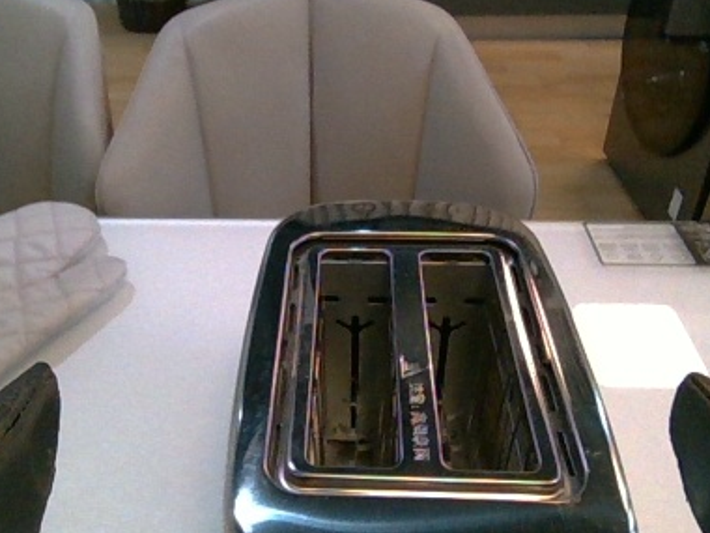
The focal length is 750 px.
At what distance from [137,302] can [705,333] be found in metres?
0.49

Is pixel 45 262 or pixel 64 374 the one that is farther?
pixel 45 262

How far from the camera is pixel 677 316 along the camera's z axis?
661 millimetres

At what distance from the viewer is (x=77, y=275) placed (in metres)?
0.64

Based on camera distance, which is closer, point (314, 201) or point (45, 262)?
point (45, 262)

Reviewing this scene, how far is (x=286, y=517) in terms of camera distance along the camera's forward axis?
0.27m

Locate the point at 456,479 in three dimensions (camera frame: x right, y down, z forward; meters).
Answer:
(0.037, 0.078, 0.281)

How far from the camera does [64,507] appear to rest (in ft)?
1.58

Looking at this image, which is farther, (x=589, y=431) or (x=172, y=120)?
(x=172, y=120)

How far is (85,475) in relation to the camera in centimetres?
50.3

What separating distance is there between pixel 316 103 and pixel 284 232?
511 mm

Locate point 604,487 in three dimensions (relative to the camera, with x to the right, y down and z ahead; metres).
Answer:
(0.090, 0.080, 0.281)

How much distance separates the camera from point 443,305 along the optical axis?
0.42 meters

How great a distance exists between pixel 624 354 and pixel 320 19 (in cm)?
51.5

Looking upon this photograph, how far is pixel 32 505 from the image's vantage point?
0.09 m

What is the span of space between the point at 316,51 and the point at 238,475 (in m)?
0.69

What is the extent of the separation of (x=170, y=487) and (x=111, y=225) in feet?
1.13

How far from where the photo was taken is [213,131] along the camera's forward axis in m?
0.86

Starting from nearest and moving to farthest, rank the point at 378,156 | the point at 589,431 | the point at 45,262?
1. the point at 589,431
2. the point at 45,262
3. the point at 378,156

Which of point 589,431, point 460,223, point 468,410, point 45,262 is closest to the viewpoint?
point 589,431

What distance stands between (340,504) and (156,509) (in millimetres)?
259

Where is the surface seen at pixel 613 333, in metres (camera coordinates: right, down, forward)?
(0.215, 0.056, 0.640)

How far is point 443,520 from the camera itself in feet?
0.88
